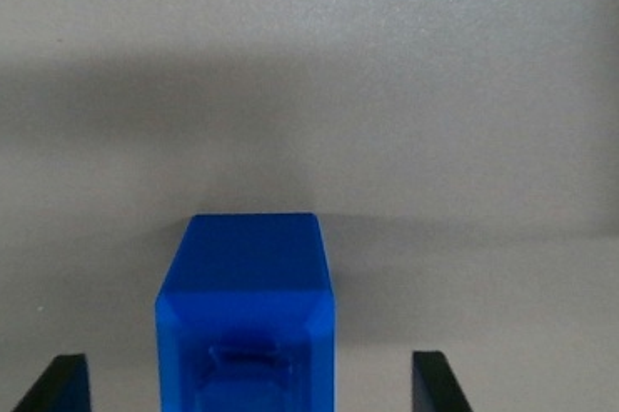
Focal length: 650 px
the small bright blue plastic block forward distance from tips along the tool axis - 7 millimeters
